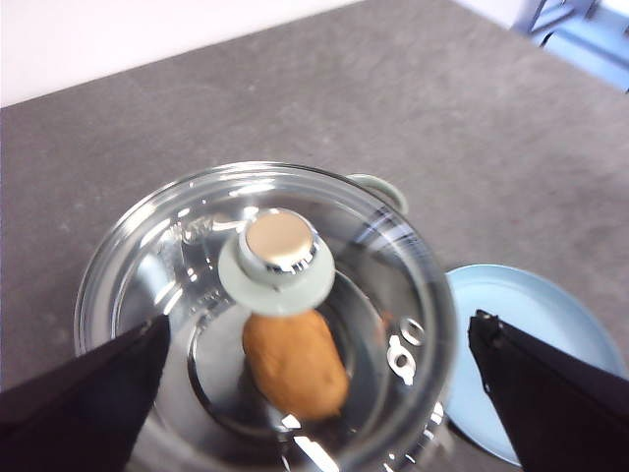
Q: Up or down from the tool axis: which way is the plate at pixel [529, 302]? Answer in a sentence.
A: In the end effector's frame, pointing straight at the plate at pixel [529, 302] requires the gripper to move down.
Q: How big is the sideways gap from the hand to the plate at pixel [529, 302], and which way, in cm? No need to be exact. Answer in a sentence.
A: Laterally, the plate at pixel [529, 302] lies away from the gripper tips by 22 centimetres right.
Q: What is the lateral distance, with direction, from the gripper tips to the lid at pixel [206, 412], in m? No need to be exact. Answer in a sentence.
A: The lateral offset of the lid at pixel [206, 412] from the gripper fingertips is 0.09 metres left.
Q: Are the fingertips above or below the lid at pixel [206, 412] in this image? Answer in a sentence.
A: In the image, the fingertips are above the lid at pixel [206, 412].
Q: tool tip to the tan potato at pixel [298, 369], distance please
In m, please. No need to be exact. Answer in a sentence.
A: The gap from the gripper tips to the tan potato at pixel [298, 369] is around 0.18 metres.
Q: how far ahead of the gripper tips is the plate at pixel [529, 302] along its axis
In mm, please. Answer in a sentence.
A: Only counting the approach direction, the plate at pixel [529, 302] is forward of the fingertip plane by 311 millimetres.
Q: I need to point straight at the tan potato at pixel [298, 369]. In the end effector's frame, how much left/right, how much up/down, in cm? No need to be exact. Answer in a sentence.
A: To center the tan potato at pixel [298, 369] on the tool axis, the gripper moves 2 centimetres left and 12 centimetres down.
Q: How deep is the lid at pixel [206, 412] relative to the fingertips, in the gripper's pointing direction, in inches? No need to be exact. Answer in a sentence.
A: Only counting the approach direction, the lid at pixel [206, 412] is forward of the fingertip plane by 6 inches.
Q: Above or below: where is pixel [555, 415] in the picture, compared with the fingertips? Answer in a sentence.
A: In the picture, pixel [555, 415] is below the fingertips.
